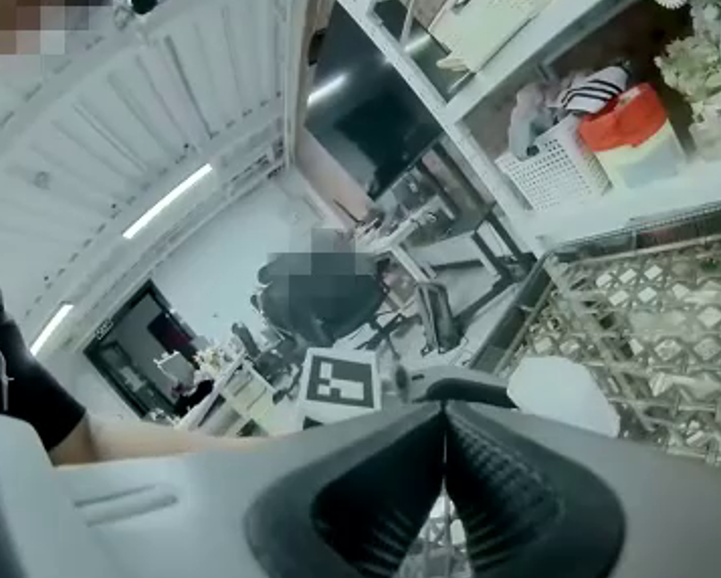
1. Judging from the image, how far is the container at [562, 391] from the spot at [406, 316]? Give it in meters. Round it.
The direct distance between the container at [562, 391] and the spot at [406, 316] works out to 2.6 metres.
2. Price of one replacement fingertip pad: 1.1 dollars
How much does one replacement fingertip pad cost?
One replacement fingertip pad costs 1.1 dollars.
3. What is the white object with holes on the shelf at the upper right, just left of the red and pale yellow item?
It is a white plastic basket with cloth items in it.
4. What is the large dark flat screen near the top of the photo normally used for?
It is normally used for showing videos or other images.
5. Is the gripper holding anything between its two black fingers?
No, the gripper doesn't appear to be holding anything.
